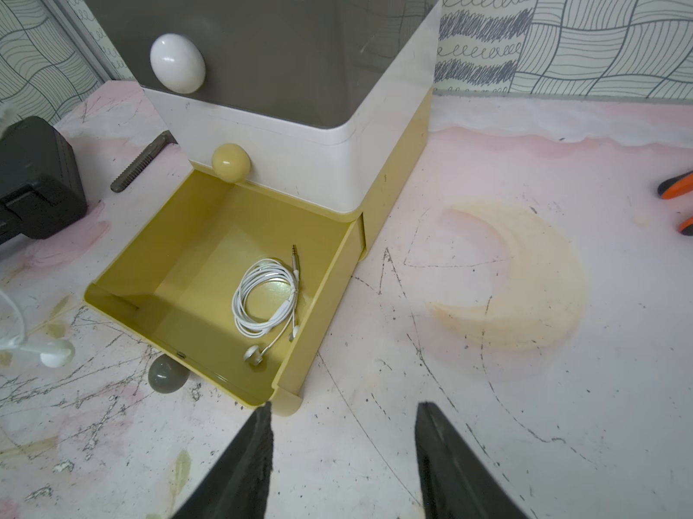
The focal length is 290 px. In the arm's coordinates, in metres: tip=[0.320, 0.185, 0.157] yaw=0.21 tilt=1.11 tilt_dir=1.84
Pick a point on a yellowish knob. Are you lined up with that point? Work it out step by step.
Yellowish knob: pixel (231, 161)
Where the gripper would land if it went straight down: (367, 456)
Error right in the picture ≈ -0.090 m
Error up in the picture ≈ 0.169 m
Picture right, in the arm's axes = (cos(yaw), sin(yaw)) = (cos(0.21), sin(0.21)) = (0.978, 0.208)
Picture up, in the arm's axes = (-sin(yaw), cos(yaw)) = (-0.208, 0.978)
Move = error right · picture right + error up · picture up = -0.090 · (0.978, 0.208) + 0.169 · (-0.208, 0.978) = (-0.123, 0.147) m
Target = tip + move = (0.320, 0.185) + (-0.123, 0.147) = (0.197, 0.332) m
Distance to move = √((-0.123)² + 0.147²) = 0.192 m
Lined up (within 0.02 m)? 0.192 ≥ 0.02, so no
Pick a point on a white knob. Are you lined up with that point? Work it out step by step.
White knob: pixel (177, 60)
Where the gripper would land if it went straight down: (367, 456)
Error right in the picture ≈ -0.091 m
Error up in the picture ≈ 0.165 m
Picture right, in the arm's axes = (cos(yaw), sin(yaw)) = (cos(0.21), sin(0.21)) = (0.978, 0.208)
Picture up, in the arm's axes = (-sin(yaw), cos(yaw)) = (-0.208, 0.978)
Move = error right · picture right + error up · picture up = -0.091 · (0.978, 0.208) + 0.165 · (-0.208, 0.978) = (-0.123, 0.142) m
Target = tip + move = (0.320, 0.185) + (-0.123, 0.142) = (0.197, 0.327) m
Distance to move = √((-0.123)² + 0.142²) = 0.188 m
Lined up (within 0.02 m)? 0.188 ≥ 0.02, so no
